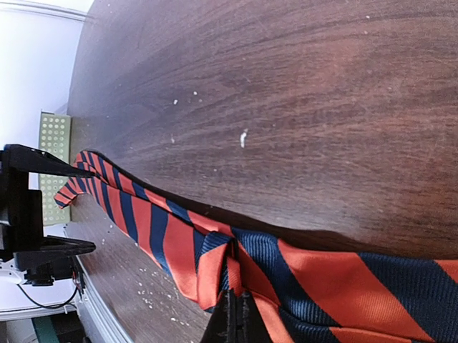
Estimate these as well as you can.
- TCP lateral offset to the fabric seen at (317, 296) (meters): 0.029 right
- depth of the fabric (meters): 0.076
